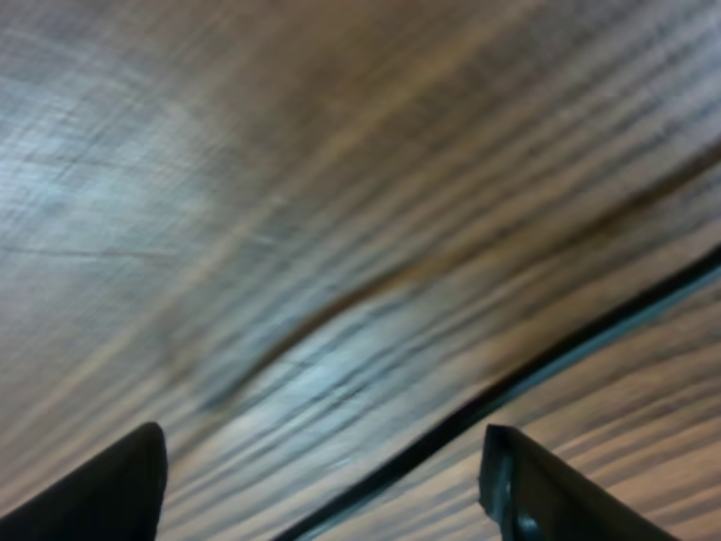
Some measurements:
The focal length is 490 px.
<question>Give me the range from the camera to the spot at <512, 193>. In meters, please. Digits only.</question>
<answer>0.077</answer>
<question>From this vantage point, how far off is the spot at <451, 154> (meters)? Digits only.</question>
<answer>0.074</answer>
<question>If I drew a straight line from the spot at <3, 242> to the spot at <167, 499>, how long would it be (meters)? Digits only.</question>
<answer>0.077</answer>
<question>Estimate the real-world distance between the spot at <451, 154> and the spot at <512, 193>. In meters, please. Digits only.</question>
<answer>0.012</answer>
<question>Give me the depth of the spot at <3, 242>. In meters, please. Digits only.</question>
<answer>0.082</answer>
